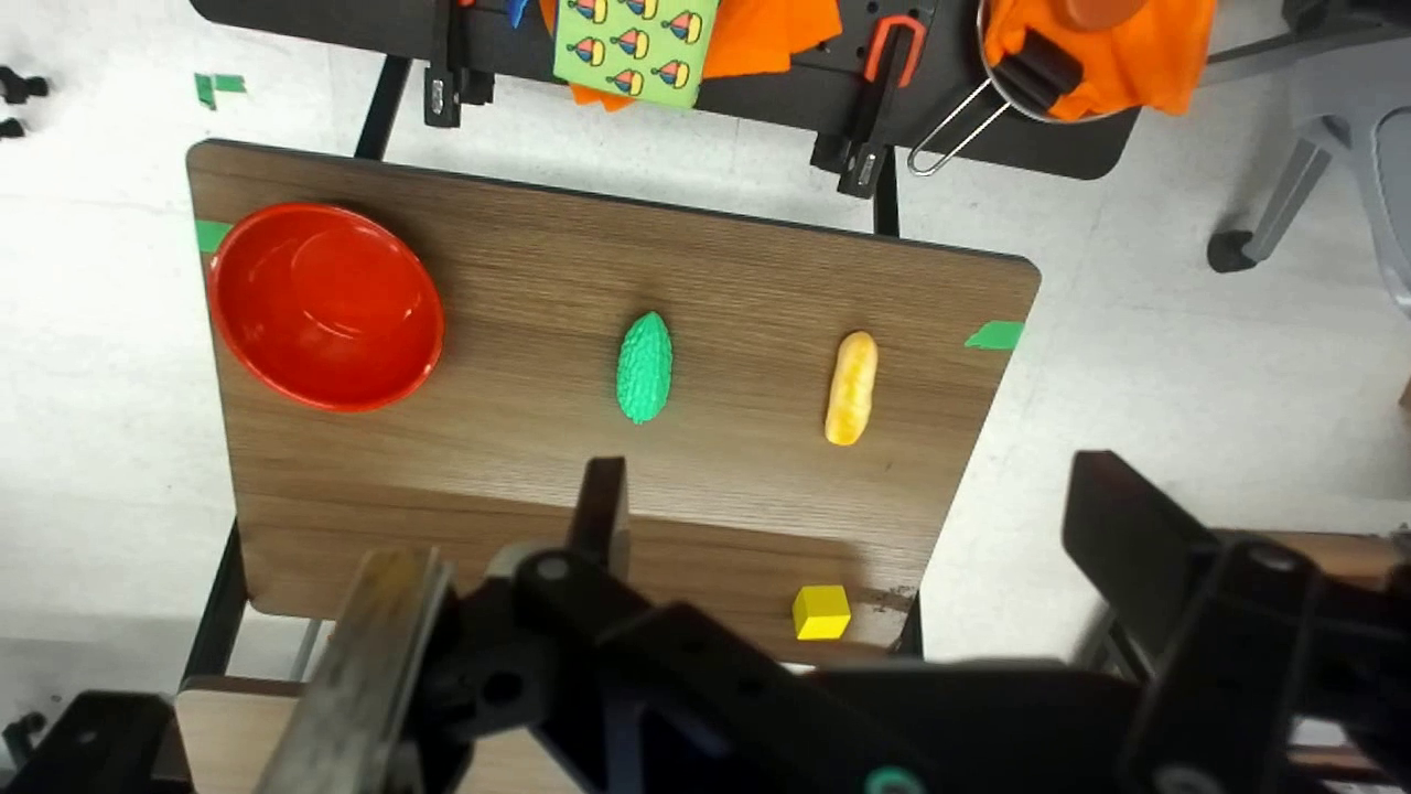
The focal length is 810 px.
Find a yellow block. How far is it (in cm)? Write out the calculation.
Position in the image: (821, 611)
Edges: (792, 613), (851, 613)
Apparent size = 851 - 792 = 59 px
Actual size ~ 5.8 cm
Distance from the camera = focal length * actual size / apparent size = 810 * 5.8 / 59 = 79.6 cm
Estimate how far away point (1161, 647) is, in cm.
13.1
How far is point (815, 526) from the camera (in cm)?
74.9
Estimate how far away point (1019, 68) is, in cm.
48.5
